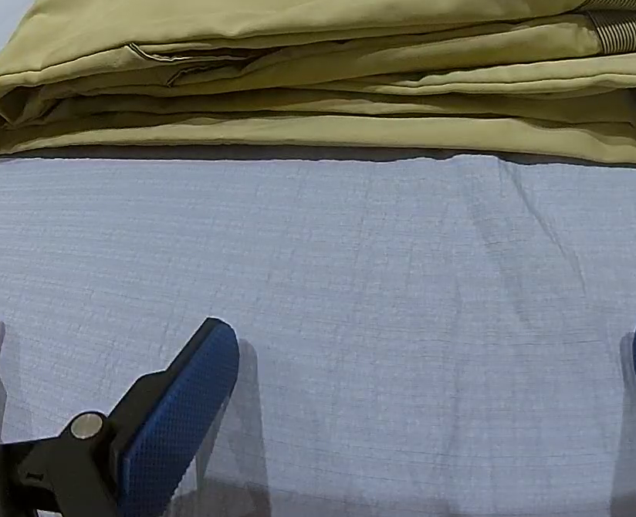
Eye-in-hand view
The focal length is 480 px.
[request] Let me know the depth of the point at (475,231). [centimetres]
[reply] 13.0
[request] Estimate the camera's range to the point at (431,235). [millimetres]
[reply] 133
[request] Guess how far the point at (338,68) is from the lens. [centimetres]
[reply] 14.9
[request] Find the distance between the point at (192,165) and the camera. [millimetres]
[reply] 166
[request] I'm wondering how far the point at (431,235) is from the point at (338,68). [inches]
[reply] 2.5
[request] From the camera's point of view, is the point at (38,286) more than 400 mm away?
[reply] No.
